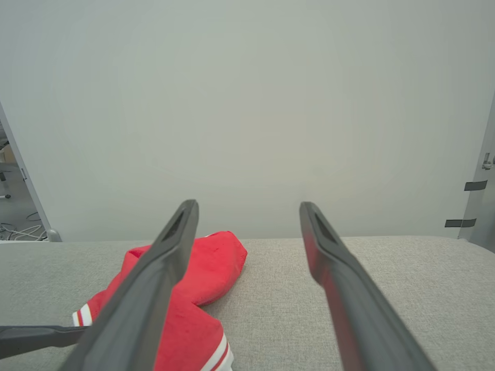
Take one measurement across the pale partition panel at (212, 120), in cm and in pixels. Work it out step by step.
Physical size: about 116.2 cm
Opposite edges: (8, 120), (487, 120)
Apparent size = 487 - 8 = 479 px
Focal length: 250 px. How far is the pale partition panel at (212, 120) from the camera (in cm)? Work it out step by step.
Distance = focal length * physical size / apparent size = 250 * 116.2 / 479 = 60.6 cm
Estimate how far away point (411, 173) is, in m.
0.549
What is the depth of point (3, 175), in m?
2.272
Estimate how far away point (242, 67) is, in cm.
52.7
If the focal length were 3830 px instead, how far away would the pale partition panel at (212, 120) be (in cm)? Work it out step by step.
Distance = focal length * physical size / apparent size = 3830 * 116.2 / 479 = 929.1 cm
